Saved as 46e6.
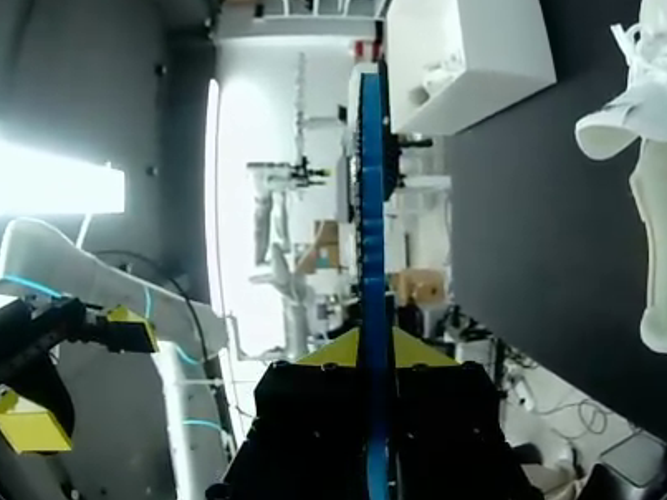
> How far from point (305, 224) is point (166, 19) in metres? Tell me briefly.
Approximately 3.71 meters.
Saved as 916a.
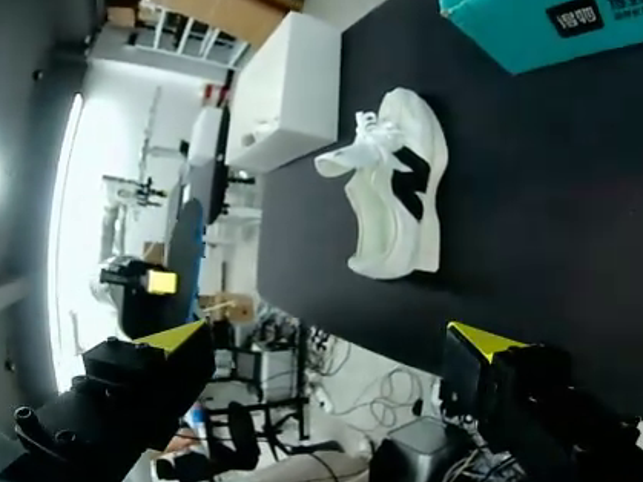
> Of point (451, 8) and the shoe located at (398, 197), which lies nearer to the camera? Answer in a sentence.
Point (451, 8) is closer.
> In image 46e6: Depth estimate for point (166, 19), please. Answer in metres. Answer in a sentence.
It's 3.89 meters away.
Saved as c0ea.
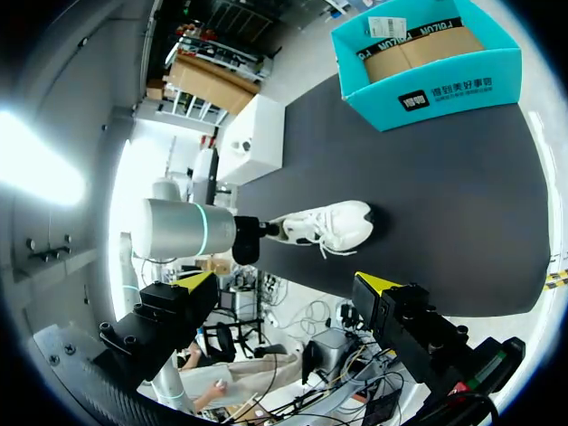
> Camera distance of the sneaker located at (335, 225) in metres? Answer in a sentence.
It's 0.38 meters away.
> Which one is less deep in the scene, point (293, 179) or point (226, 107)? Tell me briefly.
Should be point (293, 179).
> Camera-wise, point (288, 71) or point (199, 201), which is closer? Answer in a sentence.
It looks like point (199, 201) is nearer.
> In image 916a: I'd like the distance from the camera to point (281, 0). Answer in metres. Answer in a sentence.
It's roughly 2.79 meters from the lens.
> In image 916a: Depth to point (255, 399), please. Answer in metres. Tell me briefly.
2.04 meters from the camera.
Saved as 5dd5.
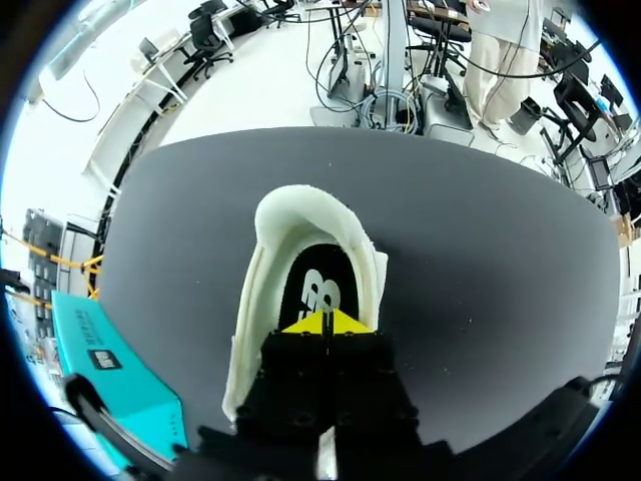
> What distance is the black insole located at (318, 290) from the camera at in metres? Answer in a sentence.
I'd estimate 0.13 meters.
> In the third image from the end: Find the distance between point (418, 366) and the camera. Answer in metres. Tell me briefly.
Looks like 0.45 meters.
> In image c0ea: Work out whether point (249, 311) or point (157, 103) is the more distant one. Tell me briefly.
Point (157, 103).
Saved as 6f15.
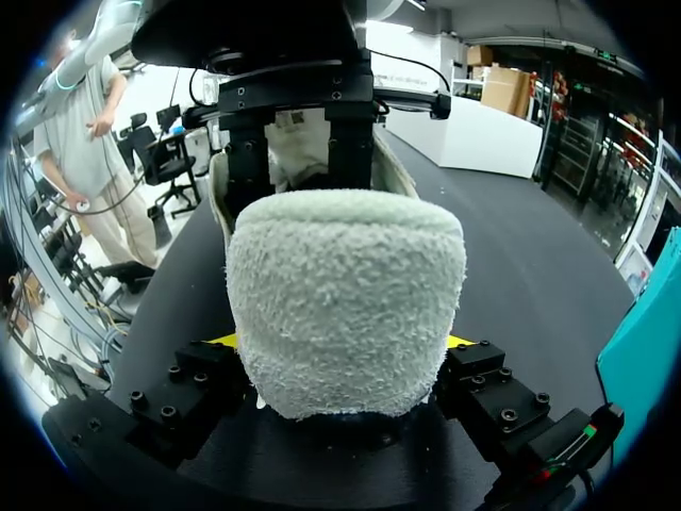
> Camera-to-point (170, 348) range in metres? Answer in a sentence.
The camera is 0.12 meters from point (170, 348).
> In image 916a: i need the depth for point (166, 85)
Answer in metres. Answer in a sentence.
It's roughly 4.53 meters from the lens.
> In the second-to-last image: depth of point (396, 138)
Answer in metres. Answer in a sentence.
That's 0.22 meters.
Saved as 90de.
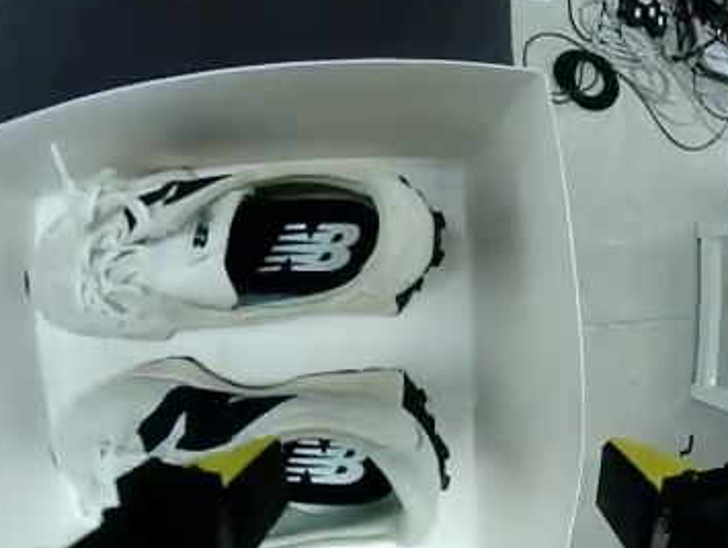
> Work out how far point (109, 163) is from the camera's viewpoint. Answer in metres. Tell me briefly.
0.25 meters.
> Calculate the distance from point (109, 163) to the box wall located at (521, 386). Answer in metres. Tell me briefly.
Roughly 0.29 meters.
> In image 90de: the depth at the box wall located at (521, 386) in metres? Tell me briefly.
0.20 meters, roughly.
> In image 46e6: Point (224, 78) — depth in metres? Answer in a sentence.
The camera is 4.70 meters from point (224, 78).
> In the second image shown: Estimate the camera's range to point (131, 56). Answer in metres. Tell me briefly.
Roughly 4.03 meters from the viewpoint.
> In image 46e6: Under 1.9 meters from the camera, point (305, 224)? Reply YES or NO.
NO
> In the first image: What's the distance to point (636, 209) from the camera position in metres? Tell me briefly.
Depth: 0.25 meters.
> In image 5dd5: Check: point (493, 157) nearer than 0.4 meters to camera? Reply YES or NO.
YES
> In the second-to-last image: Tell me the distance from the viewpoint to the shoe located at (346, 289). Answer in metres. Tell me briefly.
Maybe 0.05 meters.
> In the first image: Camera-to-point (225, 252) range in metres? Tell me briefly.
Looks like 4.98 meters.
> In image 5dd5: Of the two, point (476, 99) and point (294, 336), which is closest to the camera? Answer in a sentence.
Point (294, 336) is closer.
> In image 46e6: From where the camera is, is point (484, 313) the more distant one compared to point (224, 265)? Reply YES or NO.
NO
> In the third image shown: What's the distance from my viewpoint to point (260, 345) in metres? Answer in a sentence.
The camera is 2.01 meters from point (260, 345).
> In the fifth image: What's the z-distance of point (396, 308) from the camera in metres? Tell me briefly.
About 0.05 meters.
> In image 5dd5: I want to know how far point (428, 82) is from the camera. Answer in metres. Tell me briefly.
Somewhere near 0.74 meters.
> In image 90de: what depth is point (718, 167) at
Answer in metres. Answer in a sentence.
Point (718, 167) sits about 1.03 meters away.
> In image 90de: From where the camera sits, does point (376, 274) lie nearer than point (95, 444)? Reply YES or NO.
YES
